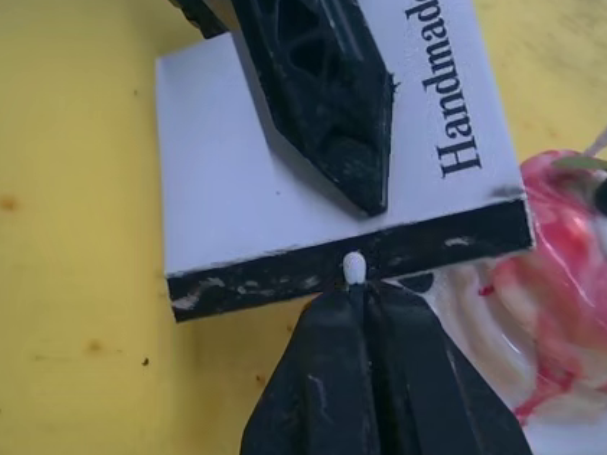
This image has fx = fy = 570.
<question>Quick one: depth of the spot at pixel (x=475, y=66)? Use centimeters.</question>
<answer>12.4 centimeters</answer>
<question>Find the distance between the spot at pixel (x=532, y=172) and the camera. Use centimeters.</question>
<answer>18.1 centimeters</answer>
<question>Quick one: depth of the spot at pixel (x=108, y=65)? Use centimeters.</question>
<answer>22.9 centimeters</answer>
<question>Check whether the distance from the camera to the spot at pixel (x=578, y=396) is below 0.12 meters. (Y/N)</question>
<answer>N</answer>
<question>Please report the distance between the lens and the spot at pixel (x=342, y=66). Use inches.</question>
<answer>4.9 inches</answer>
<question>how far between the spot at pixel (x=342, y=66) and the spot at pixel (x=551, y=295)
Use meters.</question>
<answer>0.094 meters</answer>
